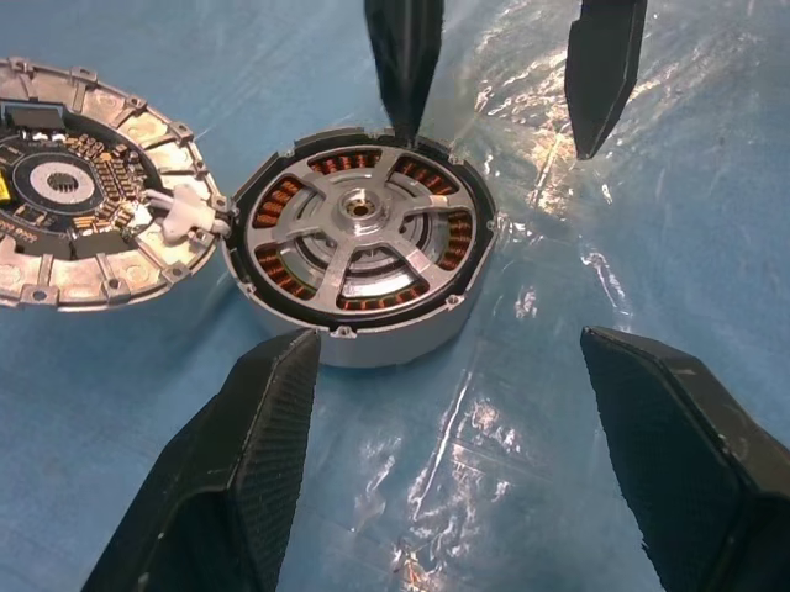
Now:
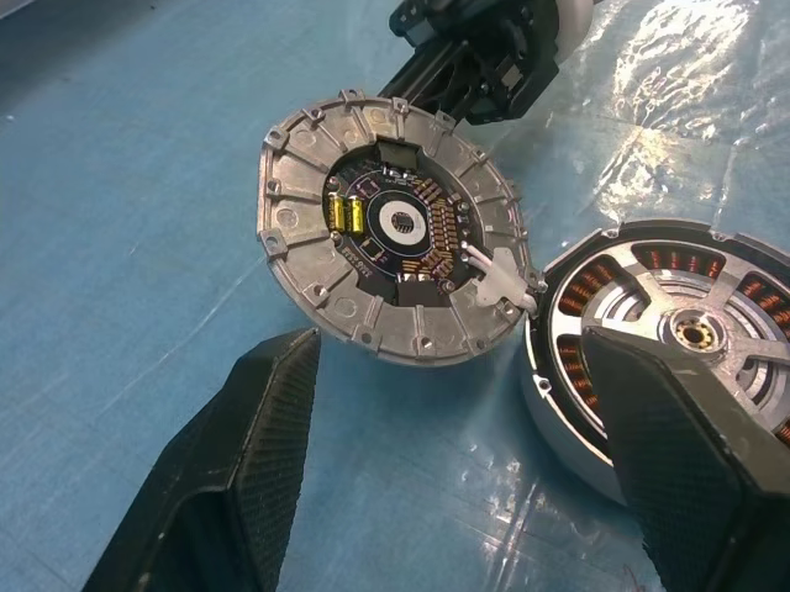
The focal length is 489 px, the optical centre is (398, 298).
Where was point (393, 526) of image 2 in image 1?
hidden
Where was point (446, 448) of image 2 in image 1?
hidden
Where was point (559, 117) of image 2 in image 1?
hidden
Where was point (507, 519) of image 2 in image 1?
hidden
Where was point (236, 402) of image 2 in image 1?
on the gripper
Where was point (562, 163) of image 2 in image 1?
hidden
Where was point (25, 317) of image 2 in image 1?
out of view
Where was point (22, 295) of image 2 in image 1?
out of view
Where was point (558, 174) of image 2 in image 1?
hidden
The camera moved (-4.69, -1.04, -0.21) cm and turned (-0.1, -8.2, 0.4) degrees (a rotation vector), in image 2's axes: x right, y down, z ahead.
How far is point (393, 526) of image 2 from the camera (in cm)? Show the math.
Match in image 1: hidden, so can't triangulate
Estimated depth ~ 16.1 cm
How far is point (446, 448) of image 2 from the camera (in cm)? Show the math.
Match in image 1: hidden, so can't triangulate
Estimated depth ~ 17.3 cm
